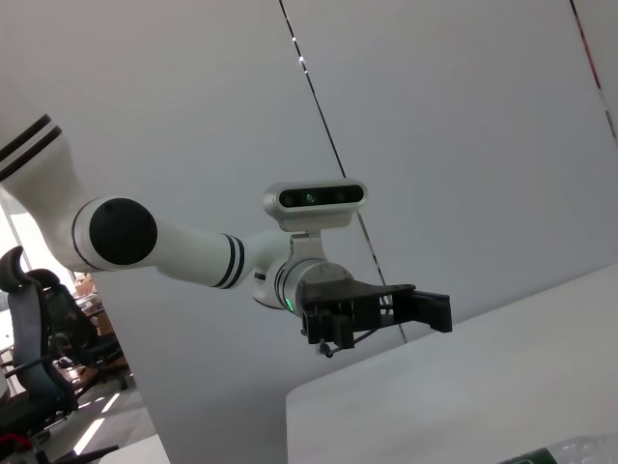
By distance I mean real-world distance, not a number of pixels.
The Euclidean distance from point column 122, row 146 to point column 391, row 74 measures 39.1 cm.
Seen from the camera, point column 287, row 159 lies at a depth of 83.8 cm.
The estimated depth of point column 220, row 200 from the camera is 83.7 cm.
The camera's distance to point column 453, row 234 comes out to 87.0 cm.
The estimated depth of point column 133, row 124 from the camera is 81.4 cm.
